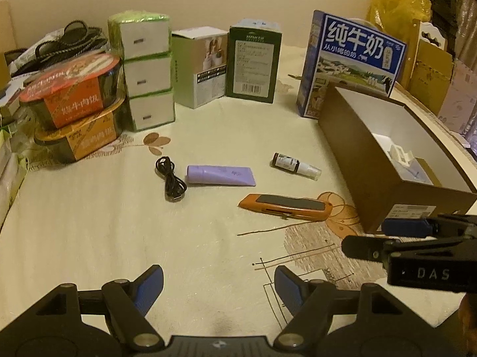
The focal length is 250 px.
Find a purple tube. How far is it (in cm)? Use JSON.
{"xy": [202, 175], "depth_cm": 37.9}
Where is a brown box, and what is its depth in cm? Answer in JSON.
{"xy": [360, 125], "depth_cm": 35.0}
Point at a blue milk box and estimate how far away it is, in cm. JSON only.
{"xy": [351, 54], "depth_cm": 41.4}
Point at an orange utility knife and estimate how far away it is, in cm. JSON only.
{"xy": [309, 209], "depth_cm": 34.8}
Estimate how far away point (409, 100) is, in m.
0.828
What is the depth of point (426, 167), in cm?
37.7
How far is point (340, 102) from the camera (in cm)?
42.2
